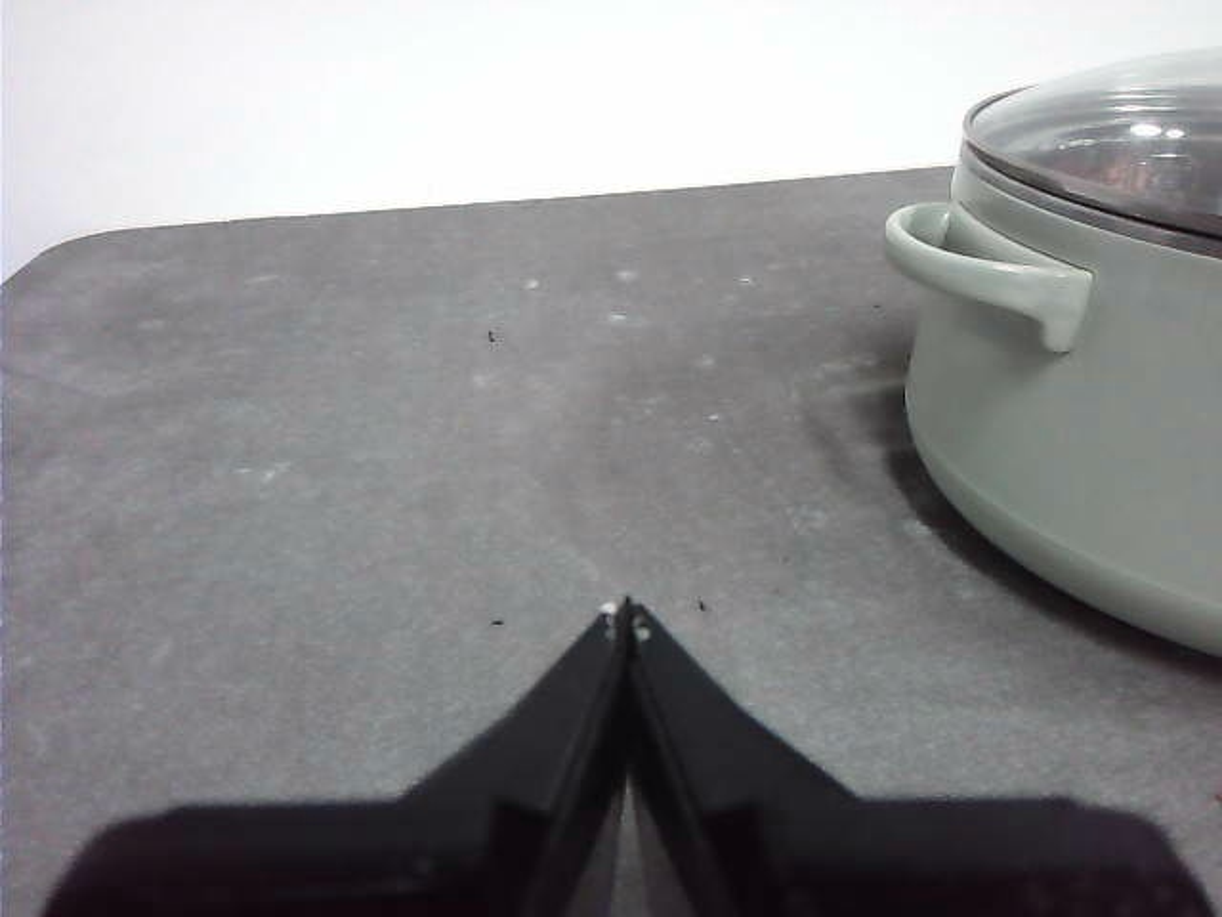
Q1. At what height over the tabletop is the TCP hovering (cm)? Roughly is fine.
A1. 12 cm.

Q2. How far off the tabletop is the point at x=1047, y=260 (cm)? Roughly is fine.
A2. 12 cm.

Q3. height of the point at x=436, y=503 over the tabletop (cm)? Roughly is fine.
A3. 0 cm.

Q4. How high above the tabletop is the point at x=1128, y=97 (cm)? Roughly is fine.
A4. 14 cm.

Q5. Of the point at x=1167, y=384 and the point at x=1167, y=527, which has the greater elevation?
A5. The point at x=1167, y=384.

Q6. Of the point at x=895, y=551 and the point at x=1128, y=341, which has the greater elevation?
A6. The point at x=1128, y=341.

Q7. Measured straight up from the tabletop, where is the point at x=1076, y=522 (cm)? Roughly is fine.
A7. 5 cm.

